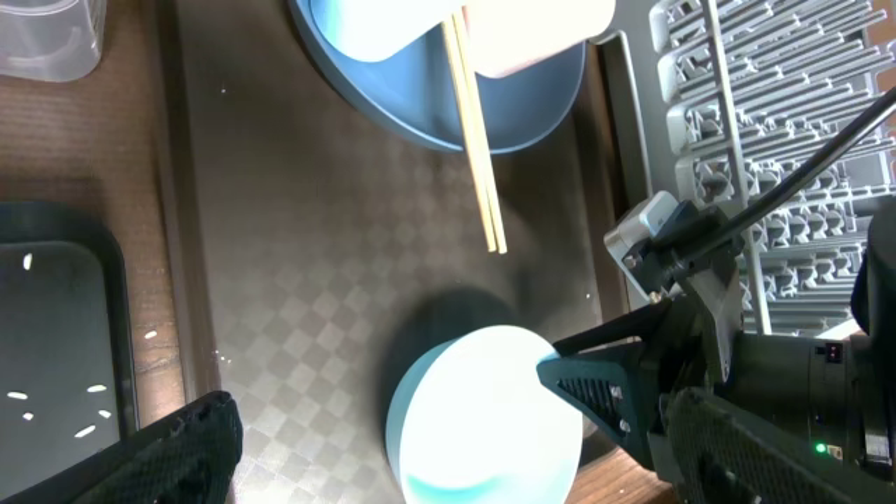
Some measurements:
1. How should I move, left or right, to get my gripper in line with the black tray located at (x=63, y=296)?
Left for the black tray.
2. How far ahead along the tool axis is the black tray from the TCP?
0.091 metres ahead.
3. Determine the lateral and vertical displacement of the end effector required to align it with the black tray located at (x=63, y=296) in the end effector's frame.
The gripper should go 0.163 metres left and 0.027 metres down.
